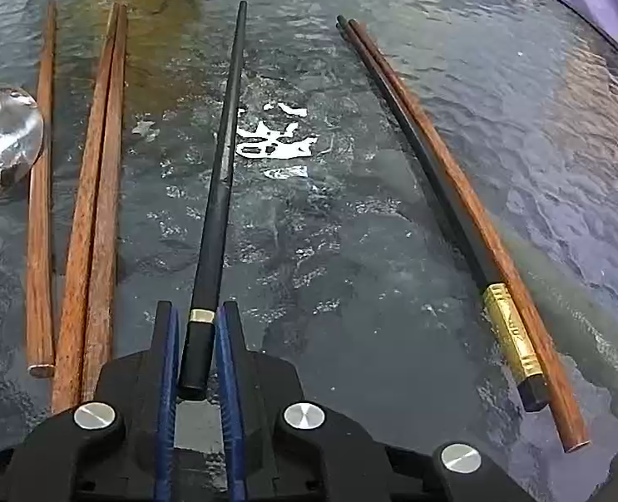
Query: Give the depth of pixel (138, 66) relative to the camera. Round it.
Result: Along the camera's viewing axis, pixel (138, 66) is 22 cm out.
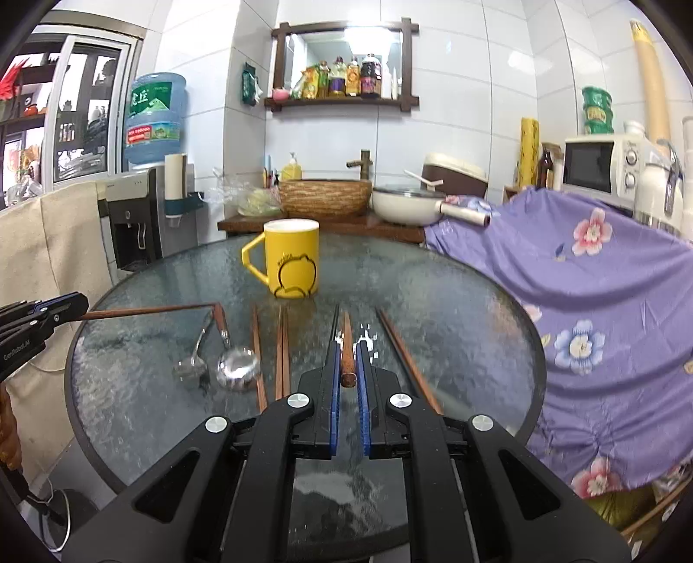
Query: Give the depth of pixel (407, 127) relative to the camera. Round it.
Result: Along the camera's viewing axis, pixel (407, 127) is 115 cm out.
